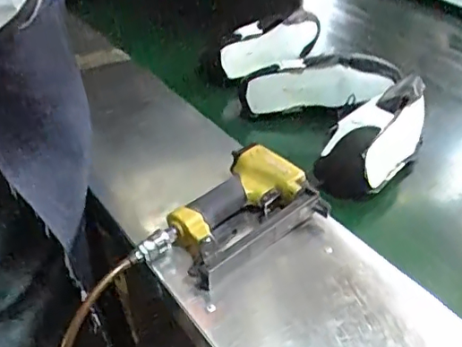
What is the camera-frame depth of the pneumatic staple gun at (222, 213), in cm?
62.6
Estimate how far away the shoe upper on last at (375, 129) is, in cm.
79.4
